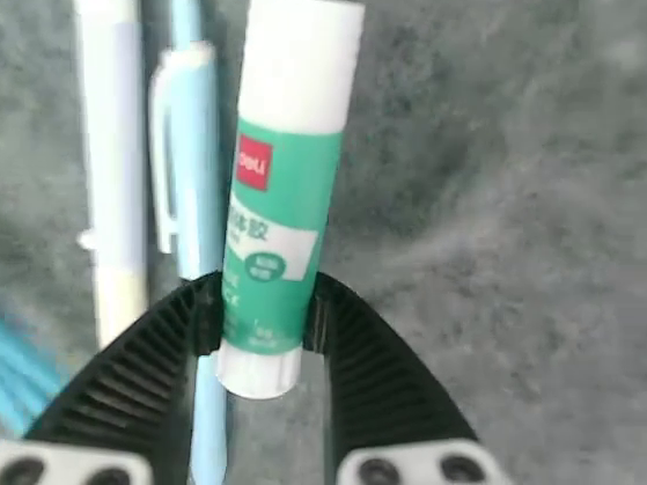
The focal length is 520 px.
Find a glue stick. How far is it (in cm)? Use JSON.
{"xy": [282, 185], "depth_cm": 10.1}
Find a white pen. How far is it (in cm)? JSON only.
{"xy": [110, 126], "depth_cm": 12.1}
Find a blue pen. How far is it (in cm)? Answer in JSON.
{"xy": [191, 173], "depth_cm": 12.7}
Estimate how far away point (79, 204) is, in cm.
13.8
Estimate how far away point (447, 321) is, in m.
0.146
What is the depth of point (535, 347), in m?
0.148
